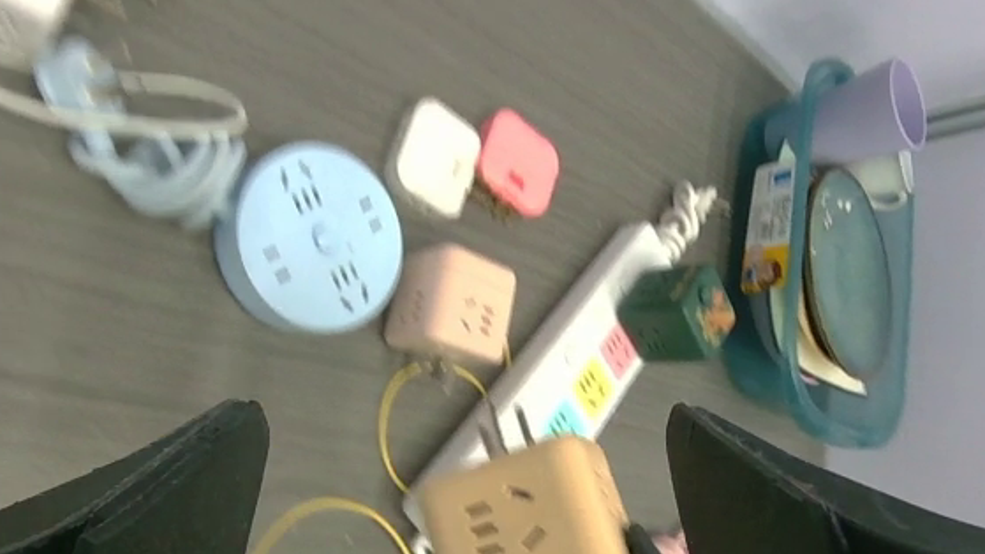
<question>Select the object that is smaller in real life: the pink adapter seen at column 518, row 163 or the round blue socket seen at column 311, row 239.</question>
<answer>The pink adapter.</answer>
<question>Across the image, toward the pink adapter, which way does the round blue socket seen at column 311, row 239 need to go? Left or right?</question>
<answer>Right.</answer>
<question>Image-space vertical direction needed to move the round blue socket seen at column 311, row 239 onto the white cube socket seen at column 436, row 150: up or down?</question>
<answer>Up.</answer>
